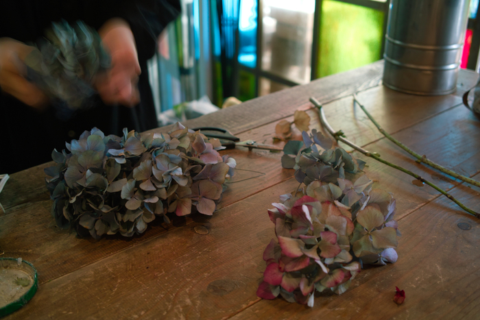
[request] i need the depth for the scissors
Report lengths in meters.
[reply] 0.926
